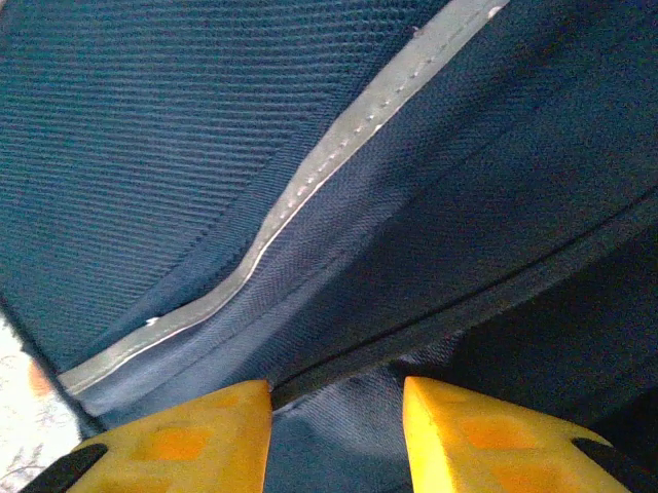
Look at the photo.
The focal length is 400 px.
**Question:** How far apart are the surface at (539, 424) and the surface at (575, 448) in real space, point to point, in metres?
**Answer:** About 0.007 m, straight-line.

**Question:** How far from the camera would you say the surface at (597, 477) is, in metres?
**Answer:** Approximately 0.054 m.

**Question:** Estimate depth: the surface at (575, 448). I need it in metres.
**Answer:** Estimated at 0.060 m.

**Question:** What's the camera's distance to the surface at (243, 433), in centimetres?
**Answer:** It's 6.9 cm away.

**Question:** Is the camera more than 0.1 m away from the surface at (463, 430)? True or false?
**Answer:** False

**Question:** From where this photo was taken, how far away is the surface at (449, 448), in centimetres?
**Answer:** I'd say 6.2 cm.

